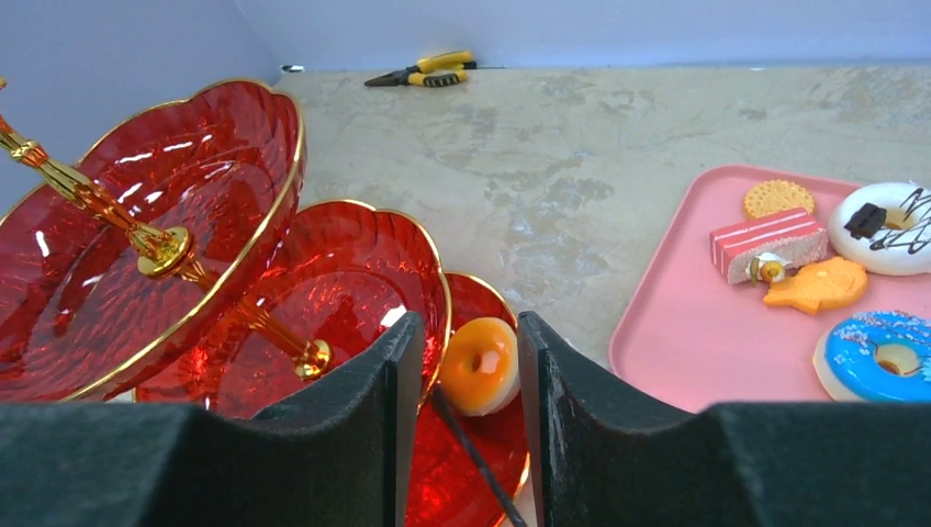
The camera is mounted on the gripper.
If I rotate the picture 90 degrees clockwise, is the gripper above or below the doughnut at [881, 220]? Above.
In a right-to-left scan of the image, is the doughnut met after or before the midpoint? Before.
